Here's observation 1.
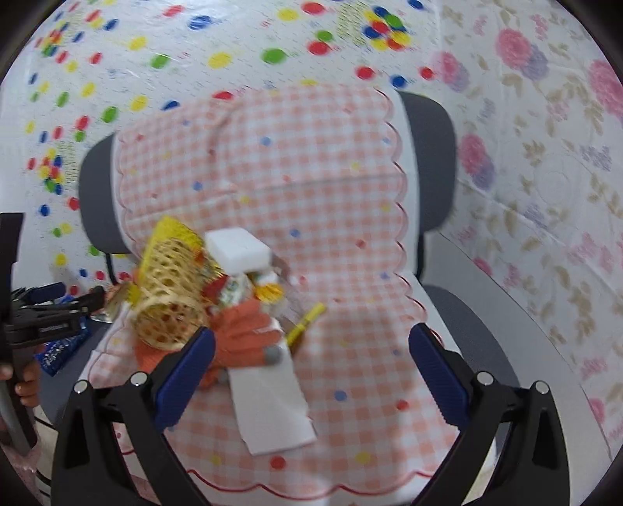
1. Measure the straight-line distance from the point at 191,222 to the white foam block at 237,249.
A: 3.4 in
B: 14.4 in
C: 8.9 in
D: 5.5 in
D
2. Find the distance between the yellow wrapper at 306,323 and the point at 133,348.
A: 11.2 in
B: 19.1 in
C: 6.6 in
A
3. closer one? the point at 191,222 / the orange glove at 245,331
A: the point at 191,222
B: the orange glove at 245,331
B
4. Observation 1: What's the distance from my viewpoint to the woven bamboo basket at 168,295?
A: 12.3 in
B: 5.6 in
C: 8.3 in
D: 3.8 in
C
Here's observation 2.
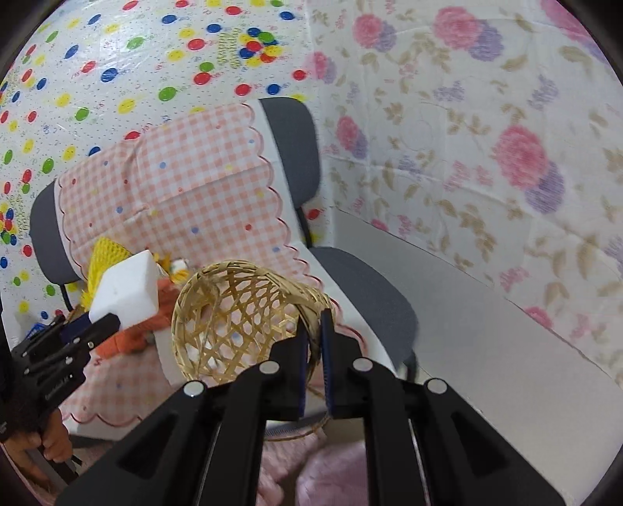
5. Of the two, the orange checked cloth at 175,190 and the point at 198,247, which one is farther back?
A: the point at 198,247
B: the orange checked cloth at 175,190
A
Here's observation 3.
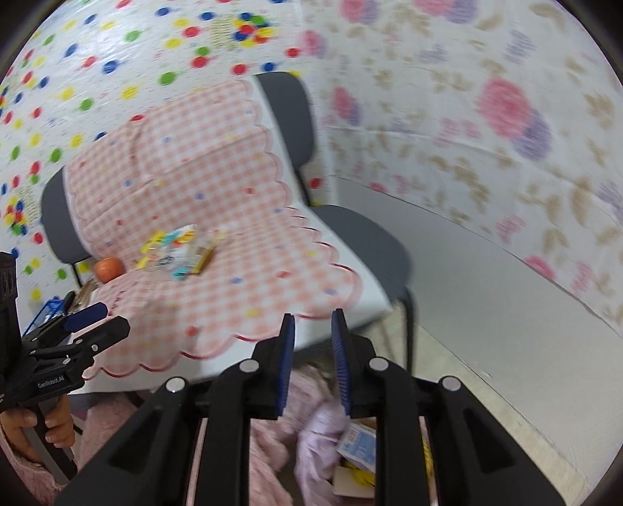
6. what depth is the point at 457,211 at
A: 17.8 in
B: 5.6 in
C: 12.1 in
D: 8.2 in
A
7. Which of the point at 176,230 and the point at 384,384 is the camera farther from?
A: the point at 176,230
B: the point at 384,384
A
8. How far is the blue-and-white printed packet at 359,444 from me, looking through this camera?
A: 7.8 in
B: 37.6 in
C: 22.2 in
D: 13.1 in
D
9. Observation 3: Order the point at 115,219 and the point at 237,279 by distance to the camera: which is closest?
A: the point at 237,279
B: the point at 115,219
A
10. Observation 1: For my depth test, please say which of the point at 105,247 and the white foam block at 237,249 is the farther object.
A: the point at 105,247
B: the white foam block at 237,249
A
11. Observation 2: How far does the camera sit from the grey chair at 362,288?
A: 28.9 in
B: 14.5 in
B
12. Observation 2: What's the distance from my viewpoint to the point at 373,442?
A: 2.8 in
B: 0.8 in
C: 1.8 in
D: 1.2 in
C
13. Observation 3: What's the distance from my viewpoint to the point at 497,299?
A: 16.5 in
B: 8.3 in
A
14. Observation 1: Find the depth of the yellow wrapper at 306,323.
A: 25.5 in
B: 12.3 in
B
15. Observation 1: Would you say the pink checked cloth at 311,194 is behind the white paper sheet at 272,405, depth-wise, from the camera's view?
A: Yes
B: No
A
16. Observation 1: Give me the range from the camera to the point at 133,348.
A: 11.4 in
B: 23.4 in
A
